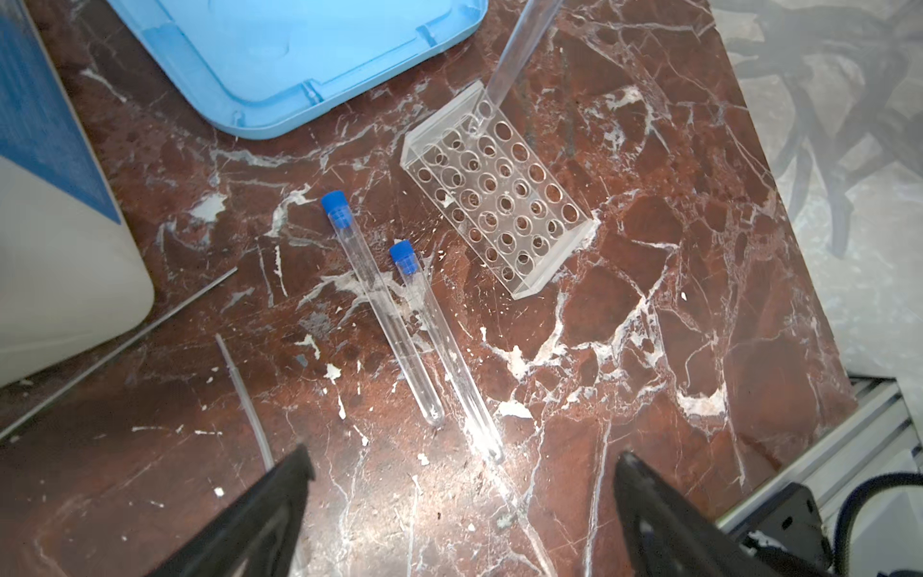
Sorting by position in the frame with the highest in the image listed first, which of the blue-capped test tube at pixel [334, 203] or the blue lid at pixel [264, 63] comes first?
the blue lid
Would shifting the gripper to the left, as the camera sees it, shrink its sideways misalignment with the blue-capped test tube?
yes
